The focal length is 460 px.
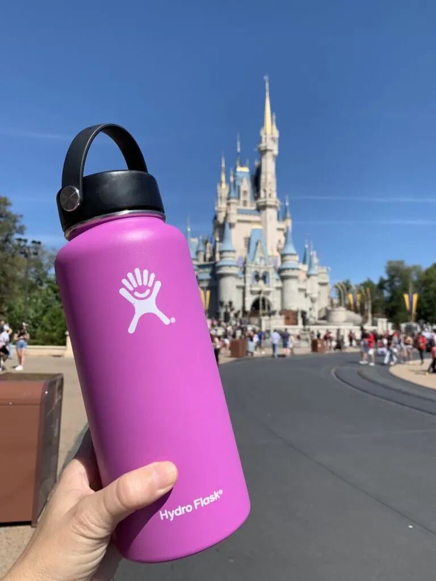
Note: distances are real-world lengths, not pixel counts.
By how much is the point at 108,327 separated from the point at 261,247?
72.2 meters

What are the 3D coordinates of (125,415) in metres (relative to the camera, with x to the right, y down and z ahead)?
(-0.26, 0.35, 1.31)

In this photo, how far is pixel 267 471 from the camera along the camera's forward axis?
4801 millimetres

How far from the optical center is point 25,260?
38.3 meters

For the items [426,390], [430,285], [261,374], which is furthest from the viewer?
[430,285]

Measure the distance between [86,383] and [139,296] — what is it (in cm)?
31

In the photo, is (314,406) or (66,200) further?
(314,406)

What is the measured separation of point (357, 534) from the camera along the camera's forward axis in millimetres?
3309

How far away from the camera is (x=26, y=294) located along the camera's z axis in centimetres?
2620

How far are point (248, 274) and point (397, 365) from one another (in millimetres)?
52738

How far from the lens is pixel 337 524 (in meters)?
3.49

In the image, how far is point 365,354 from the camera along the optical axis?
66.7 feet

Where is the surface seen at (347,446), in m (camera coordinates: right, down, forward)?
(1.62, 1.96, 5.80)

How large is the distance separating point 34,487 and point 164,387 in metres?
2.74

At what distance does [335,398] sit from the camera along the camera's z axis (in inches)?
381

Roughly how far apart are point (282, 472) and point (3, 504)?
8.65ft

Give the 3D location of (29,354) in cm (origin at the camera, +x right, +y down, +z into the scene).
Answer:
(-892, 304, 2186)

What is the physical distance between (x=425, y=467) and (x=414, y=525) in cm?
163

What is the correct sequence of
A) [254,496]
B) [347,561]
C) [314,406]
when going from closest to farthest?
1. [347,561]
2. [254,496]
3. [314,406]

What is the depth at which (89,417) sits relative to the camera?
1378 mm

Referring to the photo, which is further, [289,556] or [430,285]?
[430,285]

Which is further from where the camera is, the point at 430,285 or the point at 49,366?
the point at 430,285

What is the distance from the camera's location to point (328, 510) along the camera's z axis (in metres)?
3.77
